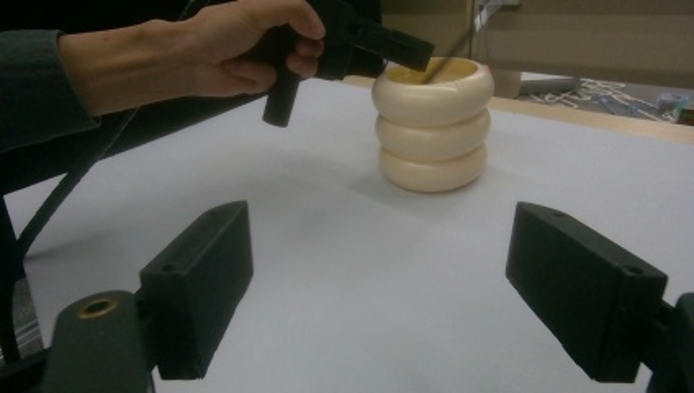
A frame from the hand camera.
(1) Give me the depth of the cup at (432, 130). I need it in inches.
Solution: 11 inches.
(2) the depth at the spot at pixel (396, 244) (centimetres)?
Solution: 28 centimetres.
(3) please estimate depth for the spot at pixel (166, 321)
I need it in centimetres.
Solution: 6 centimetres.
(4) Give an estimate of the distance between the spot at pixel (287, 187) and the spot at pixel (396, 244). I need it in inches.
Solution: 6 inches.
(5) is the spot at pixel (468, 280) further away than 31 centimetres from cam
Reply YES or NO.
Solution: NO.
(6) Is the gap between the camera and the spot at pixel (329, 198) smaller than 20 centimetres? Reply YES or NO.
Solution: NO.
